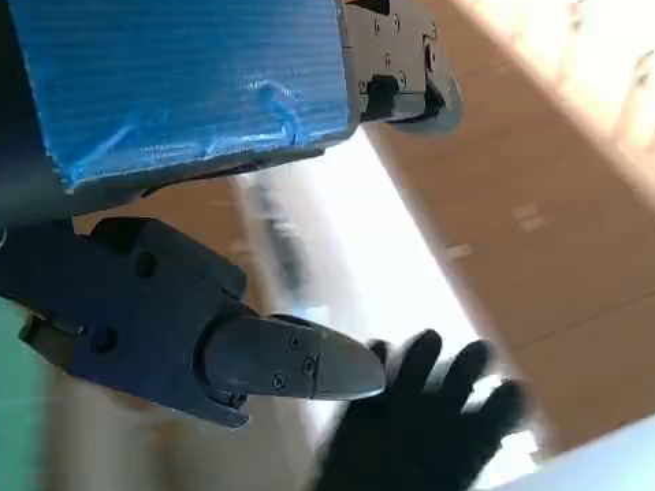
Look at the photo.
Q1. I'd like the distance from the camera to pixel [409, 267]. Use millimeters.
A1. Its depth is about 2044 millimeters.

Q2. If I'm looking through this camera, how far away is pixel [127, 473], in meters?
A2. 1.305 meters.

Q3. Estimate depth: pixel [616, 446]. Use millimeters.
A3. Approximately 827 millimeters.

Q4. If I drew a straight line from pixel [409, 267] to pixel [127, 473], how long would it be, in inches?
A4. Somewhere around 46.3 inches.

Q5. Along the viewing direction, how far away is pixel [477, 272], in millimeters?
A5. I'd estimate 1864 millimeters.

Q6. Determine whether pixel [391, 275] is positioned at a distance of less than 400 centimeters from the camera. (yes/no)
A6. Yes.

